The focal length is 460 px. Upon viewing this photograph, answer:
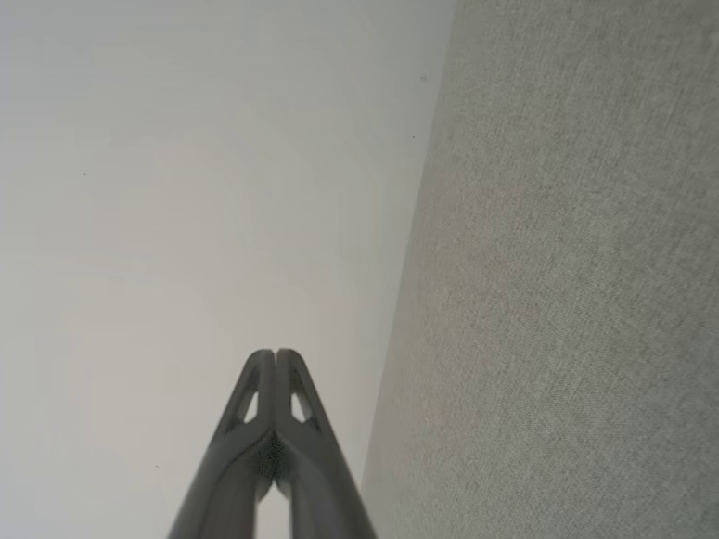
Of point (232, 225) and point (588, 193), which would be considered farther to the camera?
point (232, 225)

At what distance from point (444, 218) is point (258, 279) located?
0.305 m

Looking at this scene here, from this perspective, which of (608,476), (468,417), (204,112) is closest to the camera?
(608,476)

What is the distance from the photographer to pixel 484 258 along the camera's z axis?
0.906 ft

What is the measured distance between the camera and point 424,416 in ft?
1.192

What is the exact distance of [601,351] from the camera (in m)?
0.192

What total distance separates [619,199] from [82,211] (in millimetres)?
526

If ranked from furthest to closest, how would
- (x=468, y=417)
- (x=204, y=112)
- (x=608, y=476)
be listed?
(x=204, y=112) > (x=468, y=417) > (x=608, y=476)

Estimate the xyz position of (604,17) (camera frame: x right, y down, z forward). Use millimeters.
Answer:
(92, -96, 195)

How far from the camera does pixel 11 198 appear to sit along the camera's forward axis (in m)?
0.473

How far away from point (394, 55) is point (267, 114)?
0.161m

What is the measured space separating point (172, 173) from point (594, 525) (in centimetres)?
49.4

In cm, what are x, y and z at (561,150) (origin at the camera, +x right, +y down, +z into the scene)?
(8.5, -5.1, 21.7)

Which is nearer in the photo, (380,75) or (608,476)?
(608,476)

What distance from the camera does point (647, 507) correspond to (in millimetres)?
170

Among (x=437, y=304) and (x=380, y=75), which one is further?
(x=380, y=75)

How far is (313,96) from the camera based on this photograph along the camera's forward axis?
53.6 cm

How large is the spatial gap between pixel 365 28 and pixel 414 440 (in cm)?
43.9

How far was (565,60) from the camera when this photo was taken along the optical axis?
0.713 ft

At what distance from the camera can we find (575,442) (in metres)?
0.202

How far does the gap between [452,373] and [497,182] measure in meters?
0.123

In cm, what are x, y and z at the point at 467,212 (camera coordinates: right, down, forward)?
(6.4, -3.5, 30.2)

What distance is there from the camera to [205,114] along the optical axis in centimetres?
50.8
